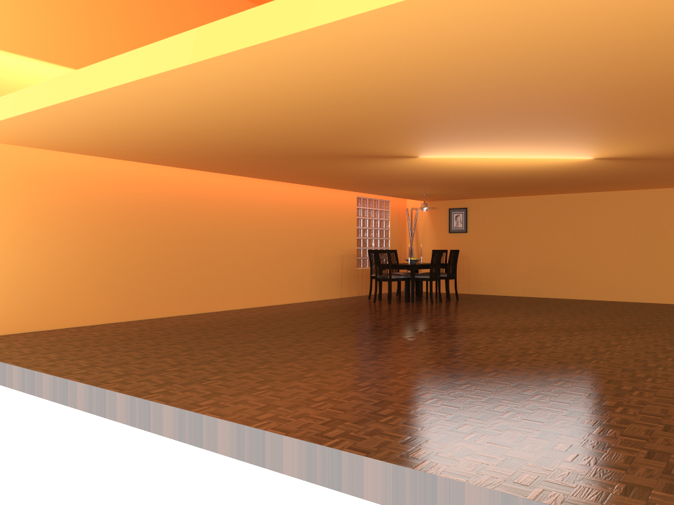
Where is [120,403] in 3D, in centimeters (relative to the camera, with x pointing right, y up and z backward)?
(-120, -84, -325)

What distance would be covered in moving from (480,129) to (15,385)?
12.5ft

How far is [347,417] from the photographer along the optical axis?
2771mm

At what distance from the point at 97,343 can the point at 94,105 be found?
218 cm

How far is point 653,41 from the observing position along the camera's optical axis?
2.55 m

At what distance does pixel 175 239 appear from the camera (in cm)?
700

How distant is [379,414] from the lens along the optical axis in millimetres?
2827

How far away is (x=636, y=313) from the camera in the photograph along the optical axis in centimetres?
728

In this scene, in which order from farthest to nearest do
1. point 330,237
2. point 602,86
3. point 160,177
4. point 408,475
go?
point 330,237 > point 160,177 > point 602,86 > point 408,475

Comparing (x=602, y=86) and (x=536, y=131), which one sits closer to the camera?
(x=602, y=86)

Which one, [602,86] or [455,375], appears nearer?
[602,86]

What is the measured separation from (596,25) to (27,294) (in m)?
5.35

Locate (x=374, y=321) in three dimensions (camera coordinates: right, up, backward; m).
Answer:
(0.42, -0.77, -6.52)

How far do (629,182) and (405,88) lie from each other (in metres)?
5.83

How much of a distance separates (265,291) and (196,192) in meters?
1.78

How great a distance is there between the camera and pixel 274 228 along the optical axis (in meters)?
8.38

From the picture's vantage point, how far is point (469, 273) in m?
10.5

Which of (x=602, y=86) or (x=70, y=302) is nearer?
(x=602, y=86)

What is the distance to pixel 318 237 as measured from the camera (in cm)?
916

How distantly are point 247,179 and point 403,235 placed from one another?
166 inches

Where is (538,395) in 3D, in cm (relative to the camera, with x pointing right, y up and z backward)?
(110, -78, -320)

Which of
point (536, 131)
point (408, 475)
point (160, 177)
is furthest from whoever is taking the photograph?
point (160, 177)

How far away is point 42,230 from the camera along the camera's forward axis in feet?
18.8
